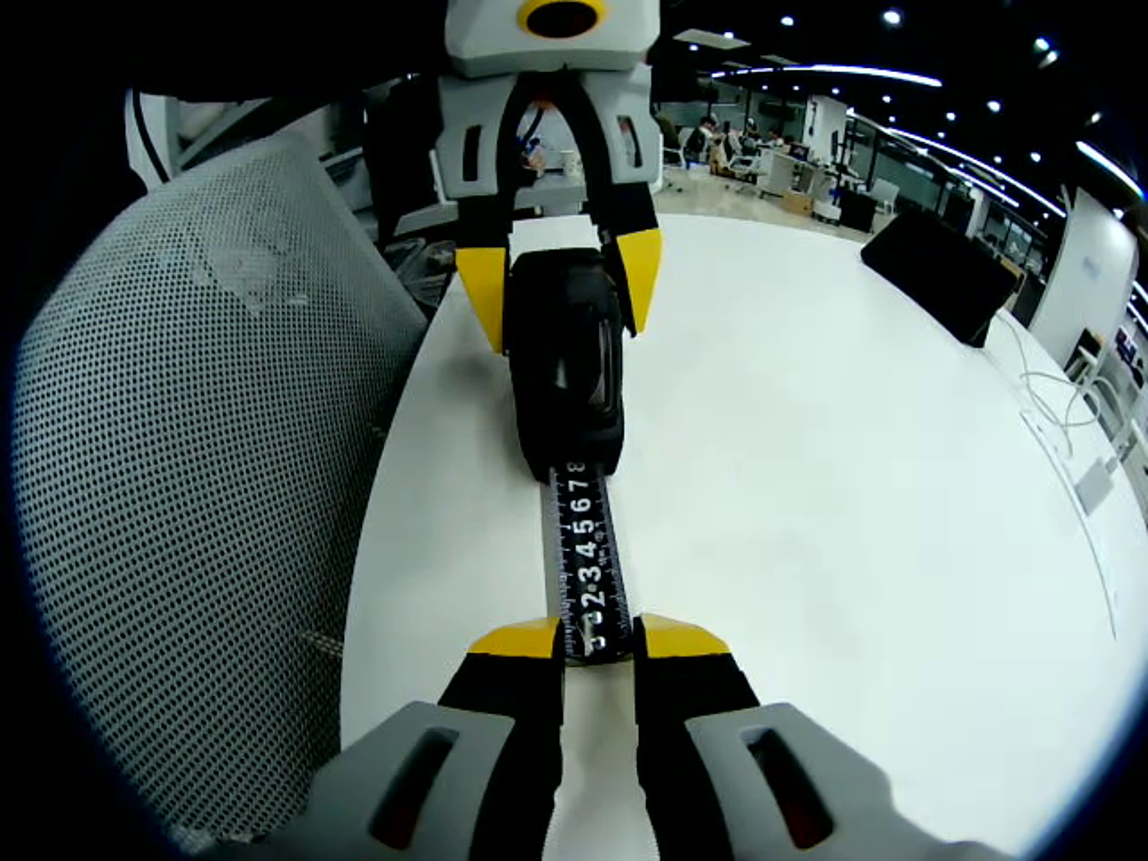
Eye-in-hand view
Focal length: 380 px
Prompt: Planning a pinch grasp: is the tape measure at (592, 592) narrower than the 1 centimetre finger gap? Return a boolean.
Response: false

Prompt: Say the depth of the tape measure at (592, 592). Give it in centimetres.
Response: 12.7 centimetres.

